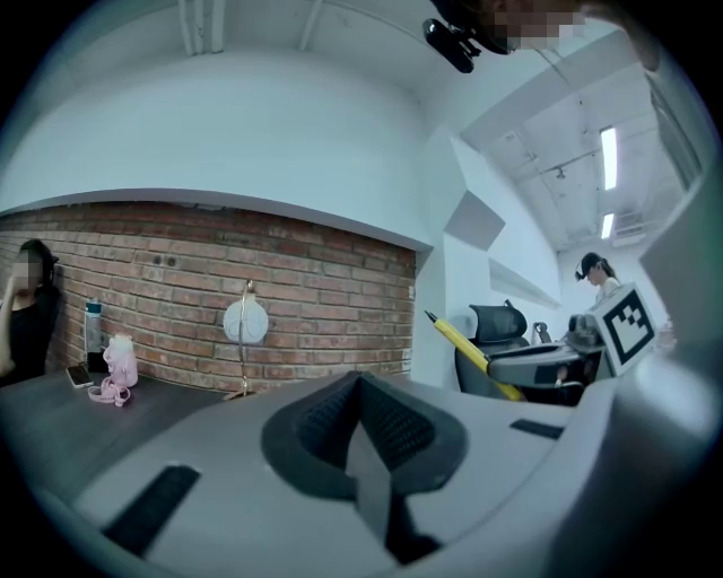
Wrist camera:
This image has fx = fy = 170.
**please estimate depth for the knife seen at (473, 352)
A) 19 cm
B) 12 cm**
A

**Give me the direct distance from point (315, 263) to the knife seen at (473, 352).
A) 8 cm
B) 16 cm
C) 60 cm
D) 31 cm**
C

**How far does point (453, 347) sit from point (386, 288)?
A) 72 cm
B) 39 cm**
B

